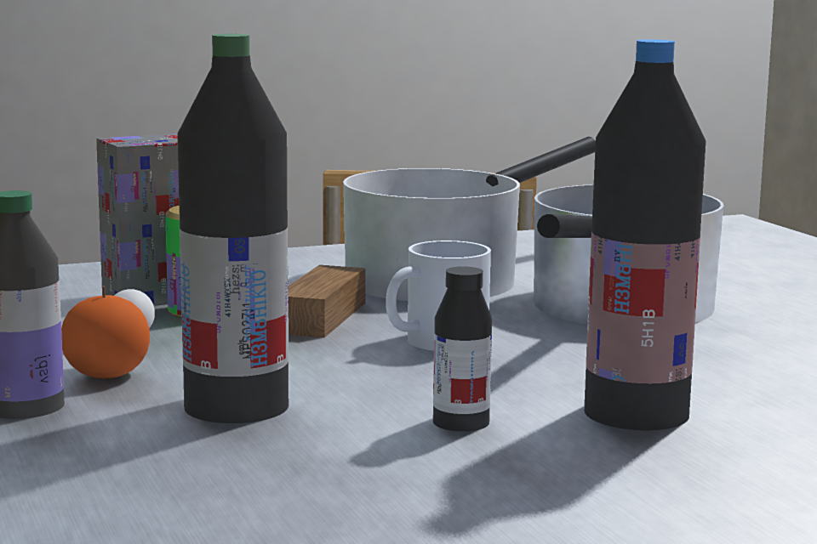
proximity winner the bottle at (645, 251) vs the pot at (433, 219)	The bottle
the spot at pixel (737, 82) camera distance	378.4 cm
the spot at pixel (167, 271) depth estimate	150.6 cm
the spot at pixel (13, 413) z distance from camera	119.2 cm
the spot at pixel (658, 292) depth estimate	115.8 cm
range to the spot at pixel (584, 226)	138.0 cm
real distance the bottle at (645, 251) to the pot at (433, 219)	43.9 cm
